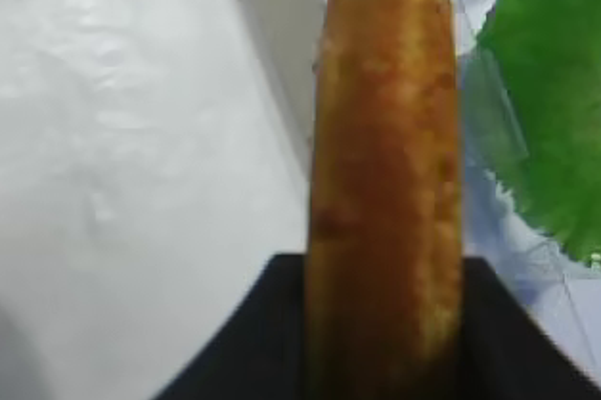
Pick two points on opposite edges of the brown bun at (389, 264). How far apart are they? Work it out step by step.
Real span ≈ 1.6 cm
Opposite edges: (307, 264), (460, 264)
Apparent span = 460 - 307 = 153 px
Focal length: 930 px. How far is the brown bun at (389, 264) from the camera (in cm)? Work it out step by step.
Distance from the camera = focal length × real span / apparent span = 930 × 1.6 / 153 = 9.7 cm
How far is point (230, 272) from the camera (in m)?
0.270
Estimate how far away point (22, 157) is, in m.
0.236
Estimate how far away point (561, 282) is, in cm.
36.6
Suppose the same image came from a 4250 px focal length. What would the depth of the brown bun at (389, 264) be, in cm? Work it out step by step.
Distance from the camera = focal length × real span / apparent span = 4250 × 1.6 / 153 = 44.4 cm
